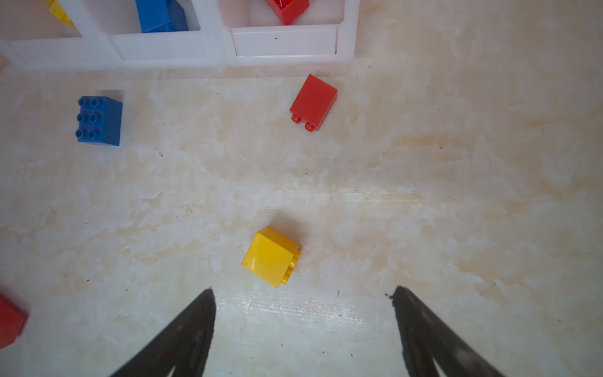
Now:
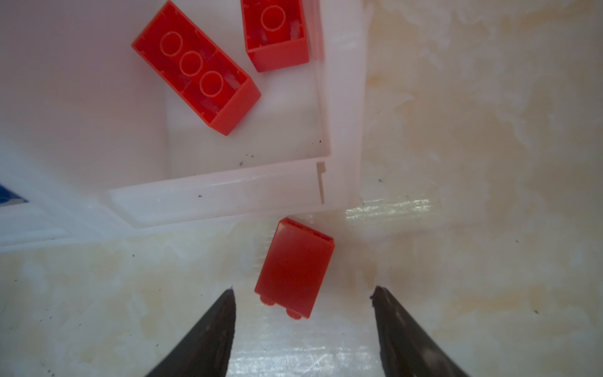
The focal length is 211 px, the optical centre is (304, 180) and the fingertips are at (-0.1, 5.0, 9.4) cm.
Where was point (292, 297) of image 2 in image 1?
[310, 113]
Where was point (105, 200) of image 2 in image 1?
[230, 32]
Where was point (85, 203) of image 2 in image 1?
[222, 30]
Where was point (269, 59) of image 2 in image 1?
out of view
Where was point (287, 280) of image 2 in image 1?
[309, 103]
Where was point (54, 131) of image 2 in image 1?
out of view
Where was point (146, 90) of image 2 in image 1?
out of view
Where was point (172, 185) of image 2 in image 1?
[264, 29]
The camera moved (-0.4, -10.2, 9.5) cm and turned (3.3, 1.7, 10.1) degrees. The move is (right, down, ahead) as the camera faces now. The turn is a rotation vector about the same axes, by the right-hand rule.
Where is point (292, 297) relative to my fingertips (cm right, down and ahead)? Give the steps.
In image 1: (310, 113)
Lens distortion: small, but non-square pixels can throw off triangulation
Estimated depth ≈ 10.9 cm
Right of the camera ≈ -0.6 cm
Down from the camera ≈ 5.7 cm
Offset = (right, down, depth) - fingertips = (-0.6, 5.7, 10.9) - (-0.1, 5.0, 9.4) = (-0.5, 0.7, 1.5) cm
Would closing now pinch that exact spot? maybe
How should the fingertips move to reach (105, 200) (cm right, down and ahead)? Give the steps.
In image 1: (230, 32)
Lens distortion: small, but non-square pixels can throw off triangulation
Estimated depth ≈ 8.8 cm
Right of the camera = (x - centre x) × depth / focal length = (105 - 304) × 8.8 / 211 = -8.3 cm
Down from the camera = (y - centre y) × depth / focal length = (200 - 180) × 8.8 / 211 = 0.8 cm
Offset = (right, down, depth) - fingertips = (-8.3, 0.8, 8.8) - (-0.1, 5.0, 9.4) = (-8.2, -4.2, -0.6) cm
Would closing now pinch that exact spot? no
